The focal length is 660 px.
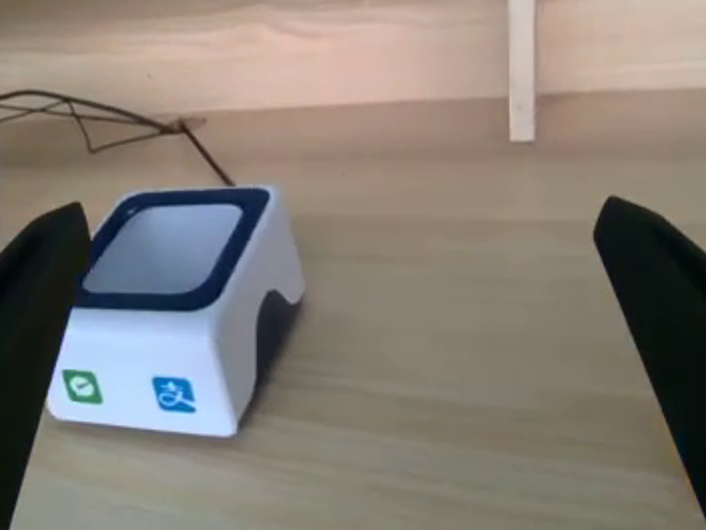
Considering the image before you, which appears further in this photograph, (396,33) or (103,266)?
(396,33)

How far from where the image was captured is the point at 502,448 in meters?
0.263

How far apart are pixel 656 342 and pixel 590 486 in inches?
6.24

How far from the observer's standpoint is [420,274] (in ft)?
1.213

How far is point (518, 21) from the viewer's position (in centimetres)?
46.4

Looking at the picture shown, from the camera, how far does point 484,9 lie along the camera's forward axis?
552mm

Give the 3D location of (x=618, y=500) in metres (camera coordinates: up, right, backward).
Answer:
(-0.082, 0.092, -0.238)

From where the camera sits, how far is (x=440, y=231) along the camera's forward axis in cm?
40.3

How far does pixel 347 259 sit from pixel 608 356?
156mm

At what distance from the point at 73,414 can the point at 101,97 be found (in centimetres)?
55.1

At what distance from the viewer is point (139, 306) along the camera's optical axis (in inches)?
10.37

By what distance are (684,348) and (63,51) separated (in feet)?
2.525

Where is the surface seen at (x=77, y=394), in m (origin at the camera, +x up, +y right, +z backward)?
(-0.056, -0.119, -0.275)

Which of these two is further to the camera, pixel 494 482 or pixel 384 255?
pixel 384 255

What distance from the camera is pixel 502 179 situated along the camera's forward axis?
1.456ft

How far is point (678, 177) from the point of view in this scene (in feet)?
1.341

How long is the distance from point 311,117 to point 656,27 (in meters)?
0.288

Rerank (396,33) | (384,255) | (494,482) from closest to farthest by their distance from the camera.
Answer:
(494,482) < (384,255) < (396,33)

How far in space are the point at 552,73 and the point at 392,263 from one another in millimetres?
282

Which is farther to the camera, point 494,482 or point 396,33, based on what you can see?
point 396,33

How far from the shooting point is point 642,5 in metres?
0.511

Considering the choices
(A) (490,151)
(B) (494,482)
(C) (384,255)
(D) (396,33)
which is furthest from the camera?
(D) (396,33)

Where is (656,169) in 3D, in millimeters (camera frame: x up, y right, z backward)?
(60, 188, -423)
